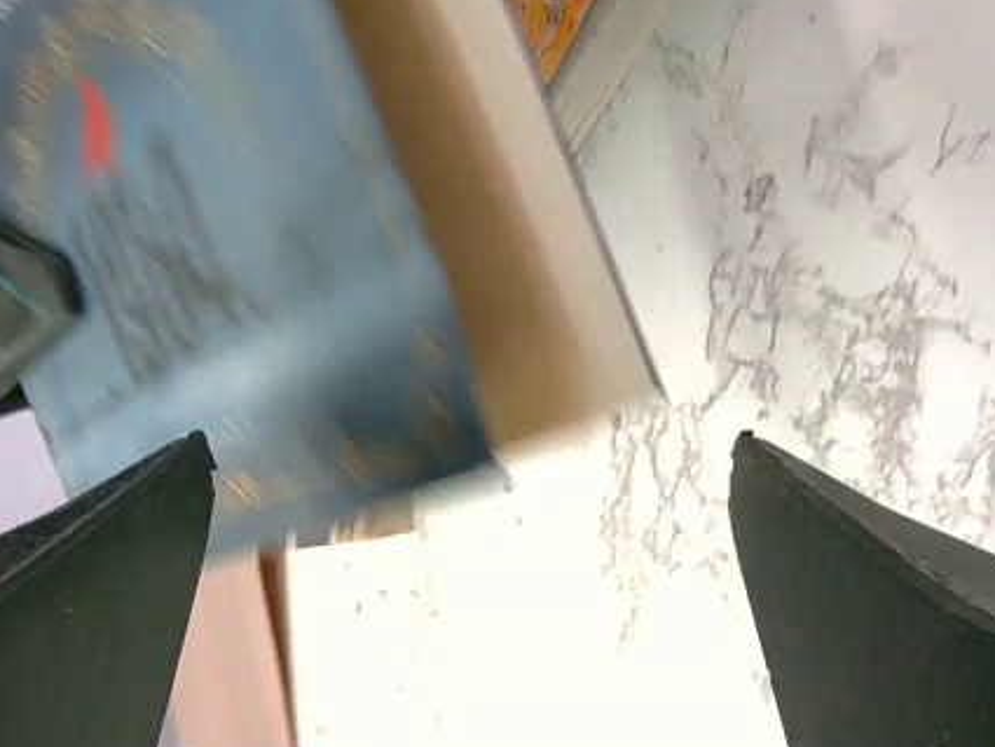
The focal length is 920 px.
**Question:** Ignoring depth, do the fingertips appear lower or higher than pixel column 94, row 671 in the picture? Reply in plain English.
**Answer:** In the picture, the fingertips appear higher than pixel column 94, row 671.

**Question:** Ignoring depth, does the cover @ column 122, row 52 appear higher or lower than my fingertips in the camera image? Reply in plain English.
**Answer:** The cover @ column 122, row 52 is higher in the camera image.

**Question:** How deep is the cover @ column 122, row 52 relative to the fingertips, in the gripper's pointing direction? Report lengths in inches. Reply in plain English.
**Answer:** Along the tool axis, the cover @ column 122, row 52 sits beyond the tool tip by 2.5 inches.

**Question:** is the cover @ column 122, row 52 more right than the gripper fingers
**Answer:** No

